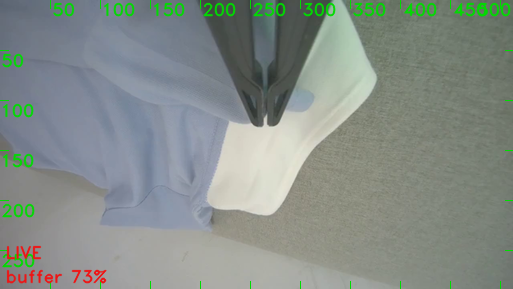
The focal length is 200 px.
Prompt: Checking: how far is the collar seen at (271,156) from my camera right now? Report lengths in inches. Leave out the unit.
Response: 6.7

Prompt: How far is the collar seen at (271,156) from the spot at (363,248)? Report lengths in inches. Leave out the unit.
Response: 5.7

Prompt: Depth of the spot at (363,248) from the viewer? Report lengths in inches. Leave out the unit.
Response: 8.1

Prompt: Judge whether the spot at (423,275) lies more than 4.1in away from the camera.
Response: Yes.

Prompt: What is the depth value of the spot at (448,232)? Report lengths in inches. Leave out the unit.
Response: 6.8

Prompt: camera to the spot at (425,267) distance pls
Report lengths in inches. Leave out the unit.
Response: 8.0

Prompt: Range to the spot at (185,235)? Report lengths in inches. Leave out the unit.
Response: 17.1

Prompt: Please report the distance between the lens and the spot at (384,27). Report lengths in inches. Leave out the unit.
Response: 4.1

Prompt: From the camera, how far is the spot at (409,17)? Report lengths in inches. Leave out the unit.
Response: 3.9

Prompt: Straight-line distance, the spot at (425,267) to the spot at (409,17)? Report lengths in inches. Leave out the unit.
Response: 9.7

